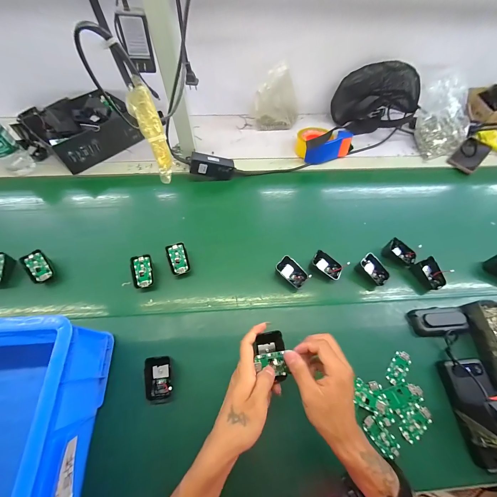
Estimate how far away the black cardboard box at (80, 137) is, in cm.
66.7
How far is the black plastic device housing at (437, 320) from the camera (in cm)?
46.7
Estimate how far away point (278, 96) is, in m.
0.683
